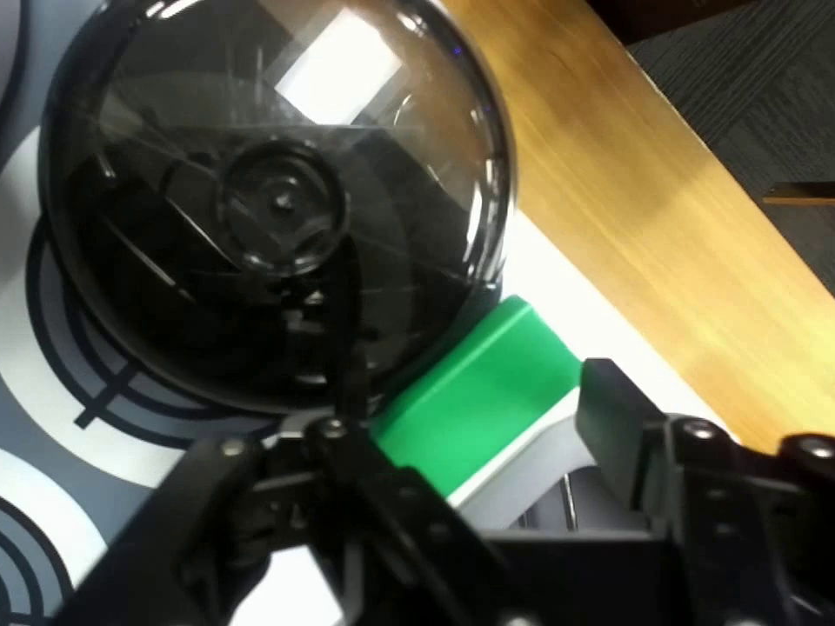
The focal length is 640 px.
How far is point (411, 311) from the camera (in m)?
0.17
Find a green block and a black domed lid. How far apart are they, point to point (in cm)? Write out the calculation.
Green block: at (509, 370), depth ≈ 16.9 cm
Black domed lid: at (277, 176), depth ≈ 15.4 cm
Difference in the image plane ≈ 7.6 cm
Depth difference = 16.9 − 15.4 = 1.5 cm
Total distance = √(difference in the image plane² + depth difference²) = √(7.6² + 1.5²) = 7.7 cm
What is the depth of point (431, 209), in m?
0.17
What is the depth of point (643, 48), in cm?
100.1
